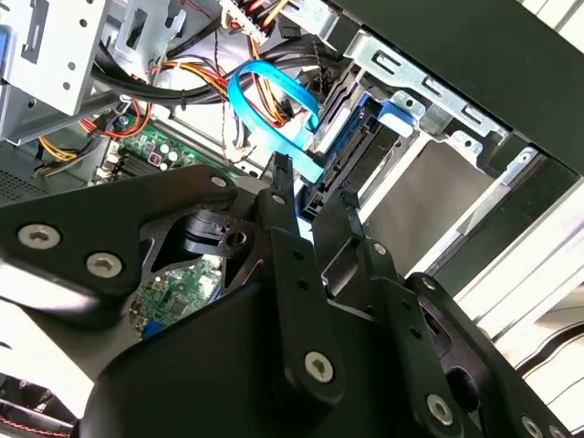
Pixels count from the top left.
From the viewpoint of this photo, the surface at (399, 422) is 6.6 cm away.
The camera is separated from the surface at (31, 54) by 16.2 cm.
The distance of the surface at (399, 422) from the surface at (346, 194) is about 9.8 cm.
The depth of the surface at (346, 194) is 15.2 cm.
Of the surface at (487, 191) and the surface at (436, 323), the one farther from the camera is the surface at (487, 191).
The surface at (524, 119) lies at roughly 15.2 cm from the camera.
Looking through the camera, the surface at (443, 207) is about 22.7 cm away.
